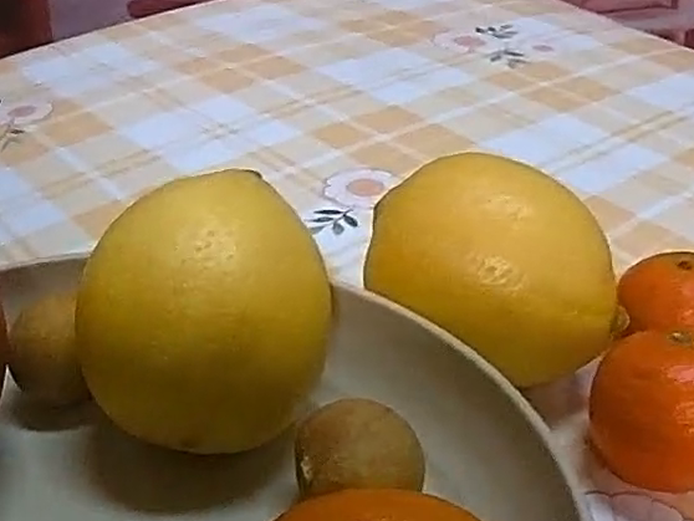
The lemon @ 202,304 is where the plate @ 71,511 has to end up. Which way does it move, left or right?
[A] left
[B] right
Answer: B
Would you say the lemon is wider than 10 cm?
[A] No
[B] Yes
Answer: A
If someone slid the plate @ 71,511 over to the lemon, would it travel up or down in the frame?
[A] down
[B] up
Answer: B
